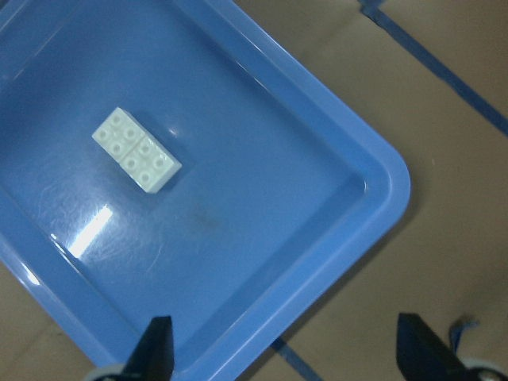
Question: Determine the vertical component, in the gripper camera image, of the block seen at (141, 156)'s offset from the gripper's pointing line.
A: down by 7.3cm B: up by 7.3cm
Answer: B

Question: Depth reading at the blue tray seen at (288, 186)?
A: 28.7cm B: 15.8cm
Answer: A

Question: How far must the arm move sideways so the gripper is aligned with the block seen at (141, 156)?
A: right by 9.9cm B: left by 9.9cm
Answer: B

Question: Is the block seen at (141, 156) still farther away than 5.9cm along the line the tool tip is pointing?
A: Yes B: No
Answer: A

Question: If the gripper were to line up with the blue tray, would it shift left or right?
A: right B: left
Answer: A

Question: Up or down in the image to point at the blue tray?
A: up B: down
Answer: A

